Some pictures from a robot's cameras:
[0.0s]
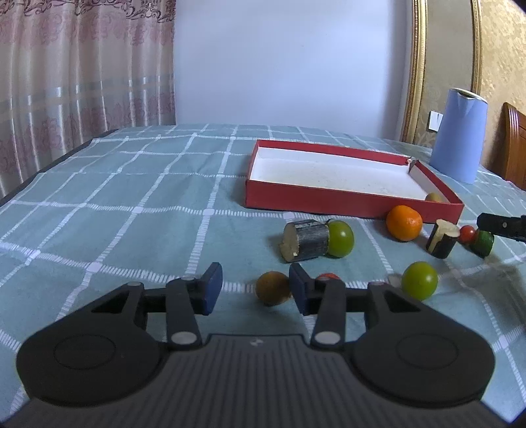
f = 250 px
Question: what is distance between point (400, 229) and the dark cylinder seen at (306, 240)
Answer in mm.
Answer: They're about 123 millimeters apart.

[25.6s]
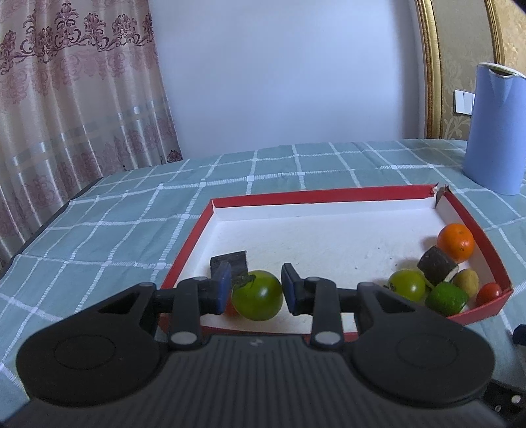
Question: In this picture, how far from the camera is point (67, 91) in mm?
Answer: I'd say 641 millimeters.

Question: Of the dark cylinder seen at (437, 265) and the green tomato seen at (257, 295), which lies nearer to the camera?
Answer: The green tomato, by the look of it.

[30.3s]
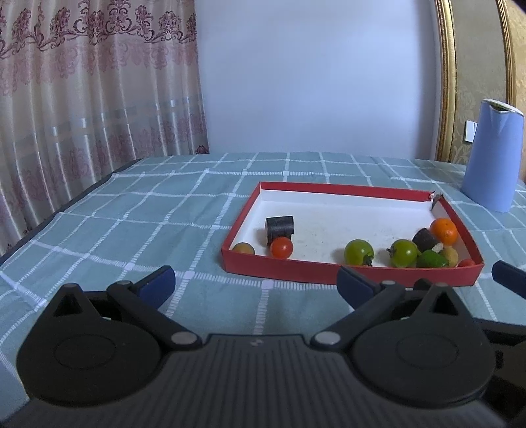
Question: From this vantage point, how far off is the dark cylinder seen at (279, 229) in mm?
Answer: That's 288 millimeters.

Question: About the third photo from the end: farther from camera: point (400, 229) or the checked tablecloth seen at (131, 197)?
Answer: The checked tablecloth seen at (131, 197) is deeper.

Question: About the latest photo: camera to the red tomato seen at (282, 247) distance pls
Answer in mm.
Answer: I'd say 272 millimeters.

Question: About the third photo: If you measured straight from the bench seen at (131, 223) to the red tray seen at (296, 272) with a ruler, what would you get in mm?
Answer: ~283 millimeters

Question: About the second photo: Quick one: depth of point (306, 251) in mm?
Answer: 253 millimeters or so.

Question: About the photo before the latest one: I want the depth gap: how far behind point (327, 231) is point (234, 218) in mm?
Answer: I'd say 49 millimeters.

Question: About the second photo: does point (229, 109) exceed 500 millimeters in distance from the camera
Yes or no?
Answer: Yes

